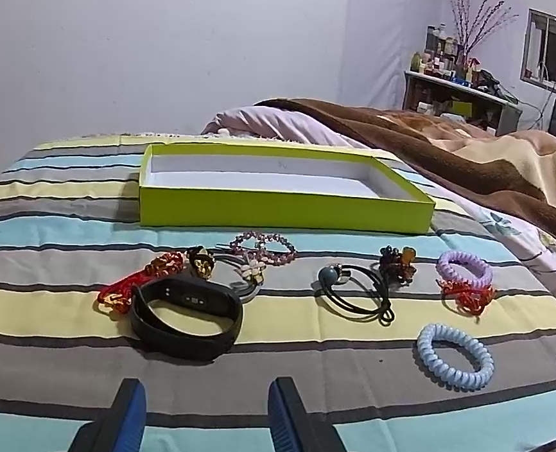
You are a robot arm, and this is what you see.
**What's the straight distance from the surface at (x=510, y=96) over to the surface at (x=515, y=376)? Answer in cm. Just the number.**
250.1

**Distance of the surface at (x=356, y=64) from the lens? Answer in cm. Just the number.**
208.6

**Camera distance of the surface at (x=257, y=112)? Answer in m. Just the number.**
0.876

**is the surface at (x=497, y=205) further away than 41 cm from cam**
Yes.

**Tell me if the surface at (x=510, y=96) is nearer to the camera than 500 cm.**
Yes.

